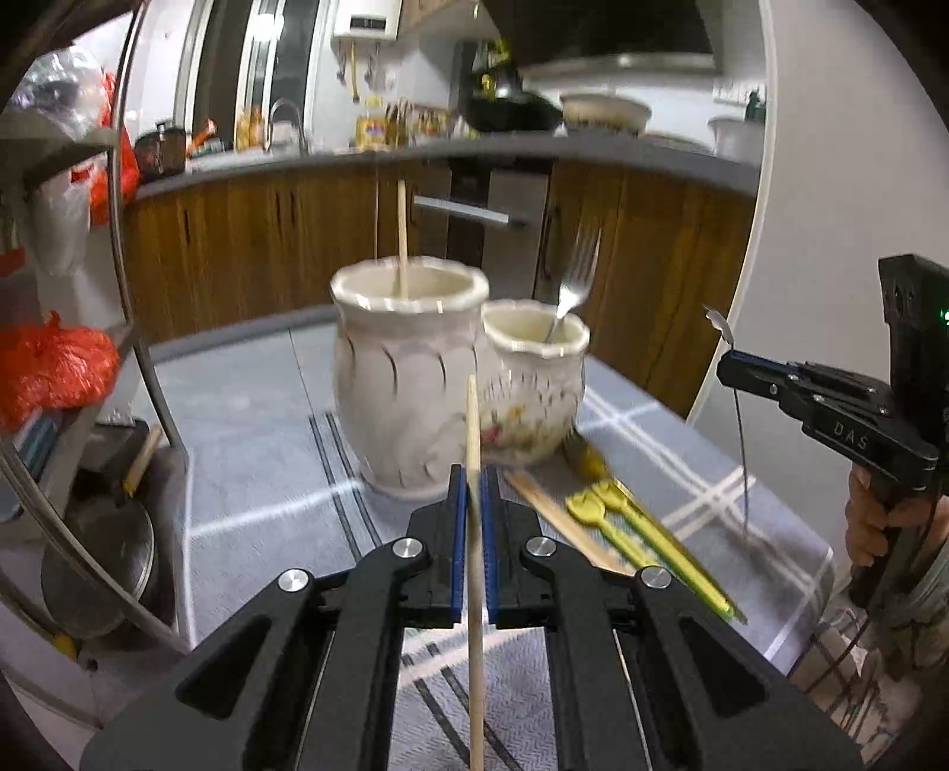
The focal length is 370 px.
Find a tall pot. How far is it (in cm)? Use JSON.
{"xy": [407, 380], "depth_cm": 17.4}
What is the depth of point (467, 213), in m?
0.79
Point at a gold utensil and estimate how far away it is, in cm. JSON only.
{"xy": [585, 457], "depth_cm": 26.0}
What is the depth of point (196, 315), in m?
1.23
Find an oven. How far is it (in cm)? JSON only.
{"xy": [475, 214], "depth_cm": 76.2}
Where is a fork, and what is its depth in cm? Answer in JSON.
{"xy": [576, 279], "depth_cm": 26.6}
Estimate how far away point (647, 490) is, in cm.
25.0
